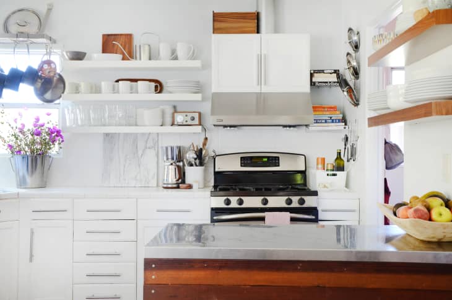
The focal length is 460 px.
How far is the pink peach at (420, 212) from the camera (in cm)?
186.9
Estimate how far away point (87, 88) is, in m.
4.273
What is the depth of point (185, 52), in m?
4.191
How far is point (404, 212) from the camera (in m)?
1.971
